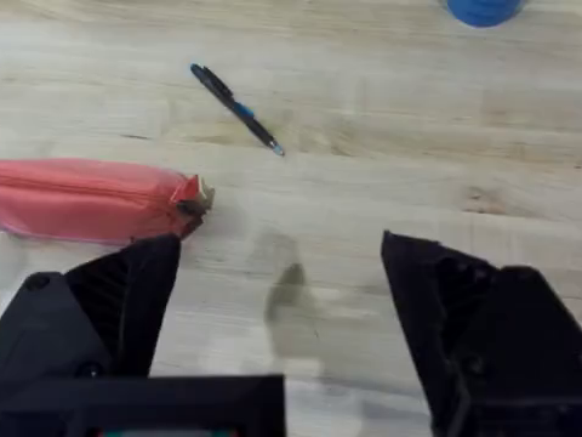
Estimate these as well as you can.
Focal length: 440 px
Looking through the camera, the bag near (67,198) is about 0.39 m away.
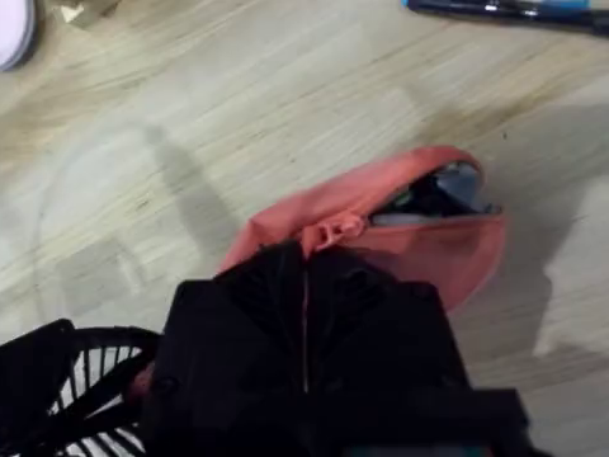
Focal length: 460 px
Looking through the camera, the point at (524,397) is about 0.25 m away.
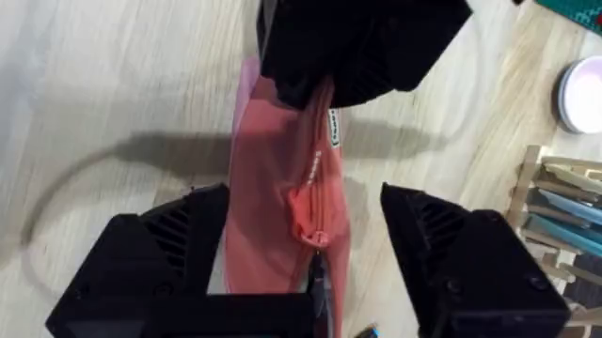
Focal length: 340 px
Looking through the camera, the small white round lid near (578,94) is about 0.35 m away.
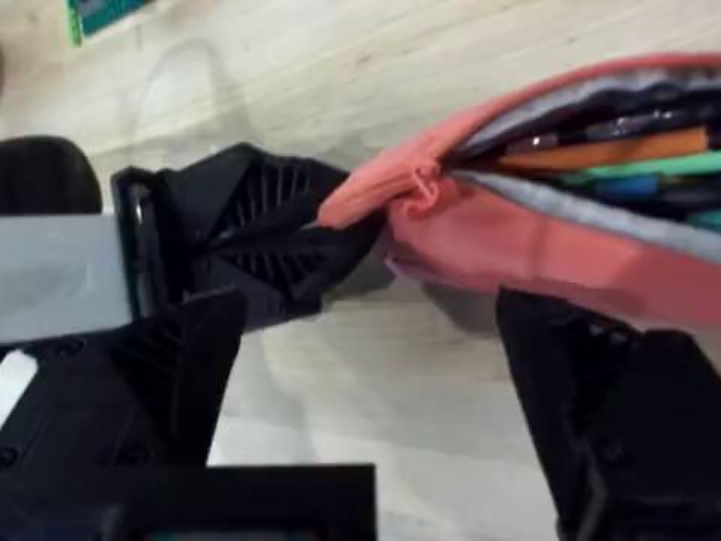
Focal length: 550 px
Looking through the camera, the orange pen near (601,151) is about 0.22 m away.
